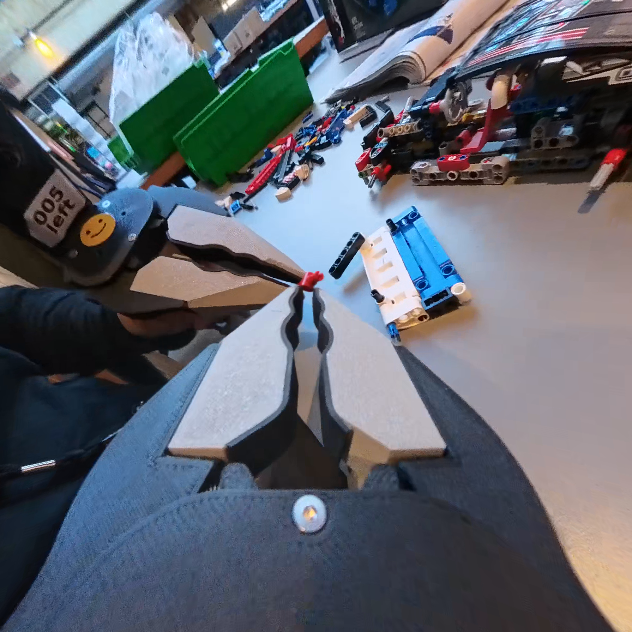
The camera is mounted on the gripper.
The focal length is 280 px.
- The pin near 310,278 is how far from the camera? Reply in plain English.
- 149 mm from the camera.
- The open booklet near 391,64 is how far from the camera? Reply in plain English.
- 369 mm from the camera.
- The spot at 281,476 is how far from the camera? Reply in plain English.
- 158 mm from the camera.
